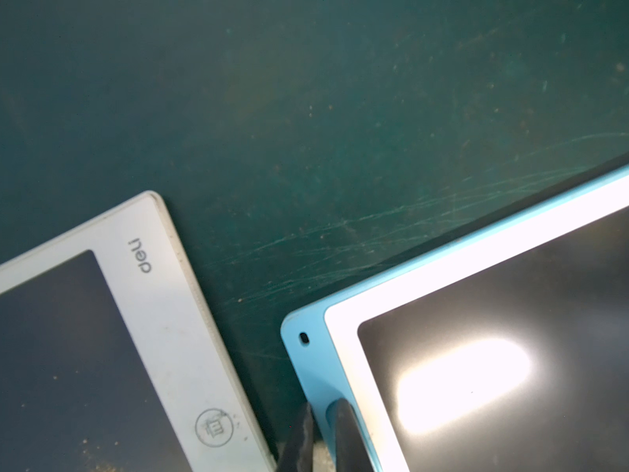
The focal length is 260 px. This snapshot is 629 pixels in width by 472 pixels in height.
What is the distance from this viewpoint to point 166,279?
3.53 inches

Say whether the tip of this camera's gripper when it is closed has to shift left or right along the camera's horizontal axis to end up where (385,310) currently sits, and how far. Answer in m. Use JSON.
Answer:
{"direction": "right", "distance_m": 0.020}

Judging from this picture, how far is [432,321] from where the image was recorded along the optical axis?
0.086 metres

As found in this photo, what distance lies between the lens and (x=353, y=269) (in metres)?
0.090

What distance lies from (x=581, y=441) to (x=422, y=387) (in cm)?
6.4

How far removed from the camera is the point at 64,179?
0.093m

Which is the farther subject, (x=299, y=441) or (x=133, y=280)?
(x=133, y=280)

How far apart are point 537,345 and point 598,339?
23mm

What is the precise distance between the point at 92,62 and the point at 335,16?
80 millimetres

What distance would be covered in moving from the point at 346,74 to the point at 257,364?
0.318ft

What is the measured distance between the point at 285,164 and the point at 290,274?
1.37 inches

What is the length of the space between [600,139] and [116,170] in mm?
163

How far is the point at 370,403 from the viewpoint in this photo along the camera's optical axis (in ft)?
0.280

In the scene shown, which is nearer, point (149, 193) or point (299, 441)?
point (299, 441)

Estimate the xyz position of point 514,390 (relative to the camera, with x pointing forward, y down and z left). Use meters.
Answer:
(0.086, 0.051, -0.070)

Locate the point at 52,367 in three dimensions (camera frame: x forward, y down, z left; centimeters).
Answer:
(9.2, 4.3, 9.1)

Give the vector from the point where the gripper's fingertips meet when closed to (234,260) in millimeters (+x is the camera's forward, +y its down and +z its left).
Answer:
(0, -49, 31)

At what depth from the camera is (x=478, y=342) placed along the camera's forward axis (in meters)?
0.086

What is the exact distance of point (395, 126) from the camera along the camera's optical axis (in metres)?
0.090

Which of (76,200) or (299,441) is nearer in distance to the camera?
(299,441)

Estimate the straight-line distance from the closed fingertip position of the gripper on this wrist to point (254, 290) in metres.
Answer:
0.046

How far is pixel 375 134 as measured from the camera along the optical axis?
9.0 cm

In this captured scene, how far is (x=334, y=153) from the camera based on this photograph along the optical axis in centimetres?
9.0

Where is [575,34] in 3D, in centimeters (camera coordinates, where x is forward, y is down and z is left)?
(8.7, -6.1, -8.5)
